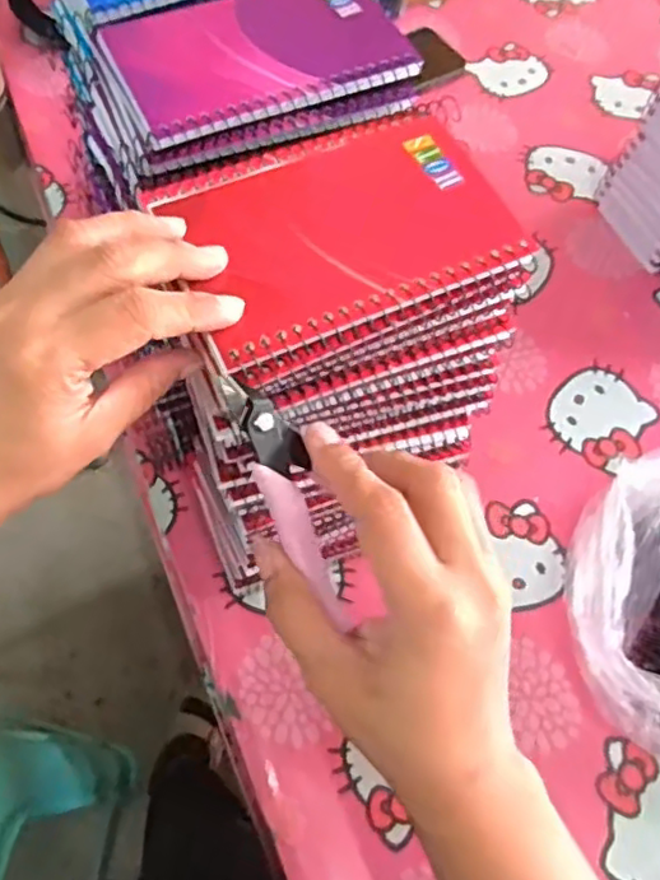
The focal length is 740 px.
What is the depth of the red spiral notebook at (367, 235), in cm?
29.6
